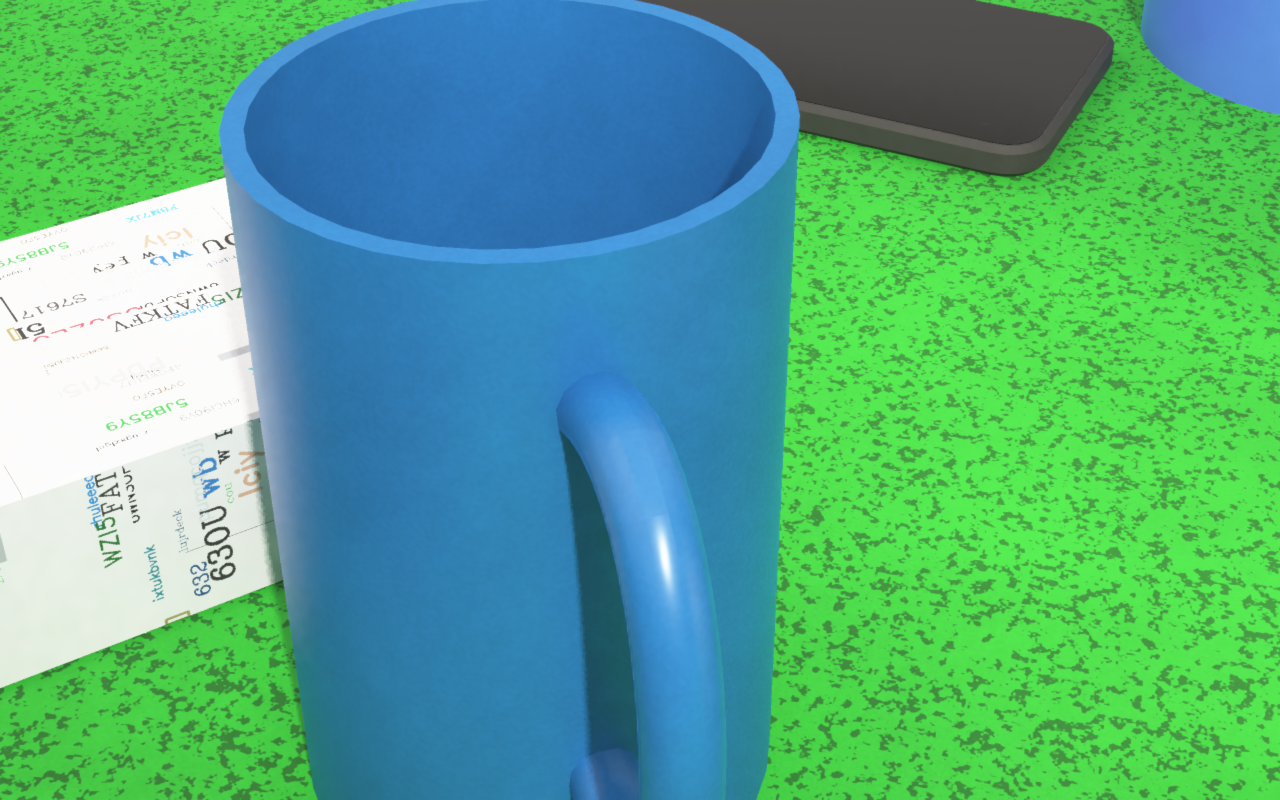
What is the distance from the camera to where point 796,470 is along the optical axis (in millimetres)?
369

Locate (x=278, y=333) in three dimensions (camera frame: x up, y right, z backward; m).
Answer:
(0.008, -0.044, -0.241)

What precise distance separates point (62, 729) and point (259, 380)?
0.092 meters

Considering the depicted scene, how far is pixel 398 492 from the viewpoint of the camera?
24.2 centimetres

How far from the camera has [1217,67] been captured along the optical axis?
486mm

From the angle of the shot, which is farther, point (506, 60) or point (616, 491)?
point (506, 60)

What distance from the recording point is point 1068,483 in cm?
36.5

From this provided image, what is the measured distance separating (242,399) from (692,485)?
10.6 cm

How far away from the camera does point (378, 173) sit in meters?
0.283

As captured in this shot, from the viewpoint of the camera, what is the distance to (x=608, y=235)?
0.296 m

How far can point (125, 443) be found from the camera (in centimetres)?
31.6

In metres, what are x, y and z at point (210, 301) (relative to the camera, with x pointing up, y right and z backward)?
(0.017, -0.075, -0.349)

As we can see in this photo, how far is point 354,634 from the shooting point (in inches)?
10.33

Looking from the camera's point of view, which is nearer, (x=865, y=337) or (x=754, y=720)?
(x=754, y=720)

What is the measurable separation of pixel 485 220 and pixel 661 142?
0.102ft

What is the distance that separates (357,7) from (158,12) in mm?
53

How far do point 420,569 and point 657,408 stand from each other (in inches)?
1.47

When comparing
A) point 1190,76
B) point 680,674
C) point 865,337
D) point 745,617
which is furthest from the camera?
point 1190,76

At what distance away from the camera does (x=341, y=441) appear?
0.242 meters

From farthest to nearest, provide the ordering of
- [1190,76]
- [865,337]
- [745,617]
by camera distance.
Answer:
[1190,76] > [865,337] > [745,617]

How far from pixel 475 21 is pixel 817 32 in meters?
0.236

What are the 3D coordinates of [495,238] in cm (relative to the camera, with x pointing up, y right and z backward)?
(2.4, -2.2, -29.8)
